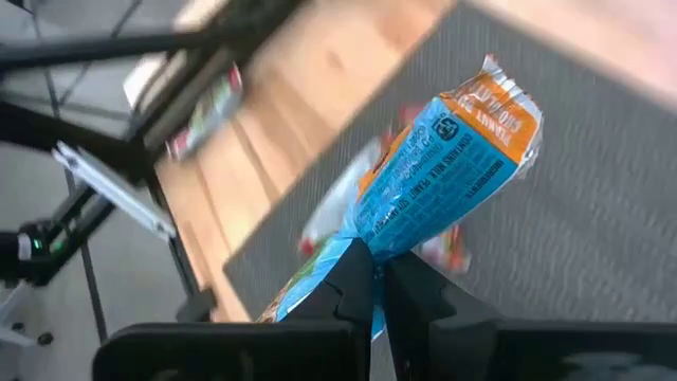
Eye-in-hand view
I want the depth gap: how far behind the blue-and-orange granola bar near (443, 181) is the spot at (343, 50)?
It's 0.277 m farther away.
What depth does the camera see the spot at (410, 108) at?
Depth: 0.309 m.
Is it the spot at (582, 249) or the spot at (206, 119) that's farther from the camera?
I think the spot at (206, 119).
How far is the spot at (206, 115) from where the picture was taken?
I'd say 0.408 m.
